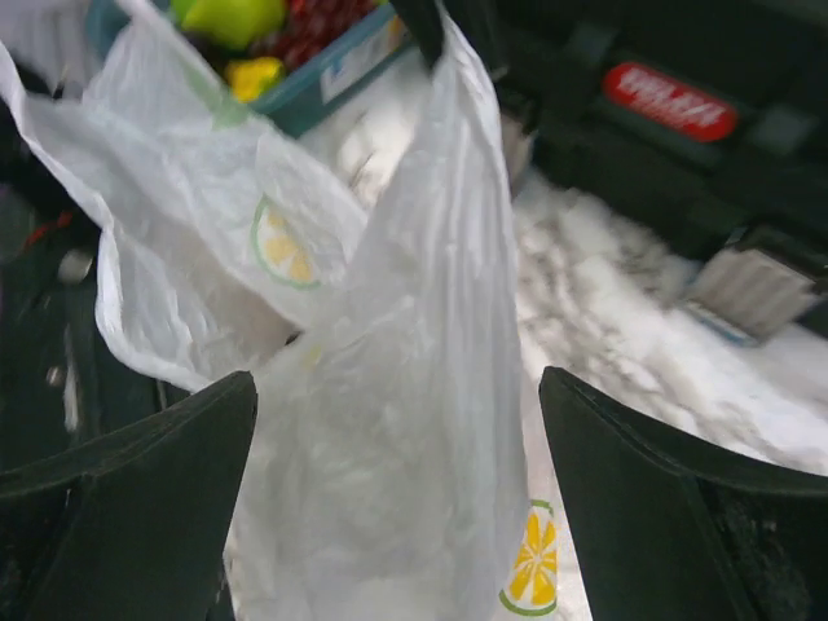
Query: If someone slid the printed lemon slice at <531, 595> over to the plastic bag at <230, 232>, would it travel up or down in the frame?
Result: Up.
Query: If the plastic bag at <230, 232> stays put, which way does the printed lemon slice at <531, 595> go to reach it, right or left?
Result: Left.
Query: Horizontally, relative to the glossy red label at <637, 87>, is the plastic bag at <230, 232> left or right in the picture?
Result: Left.
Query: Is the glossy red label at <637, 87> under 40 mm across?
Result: Yes.
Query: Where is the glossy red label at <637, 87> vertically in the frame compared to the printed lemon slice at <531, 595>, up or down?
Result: Up.
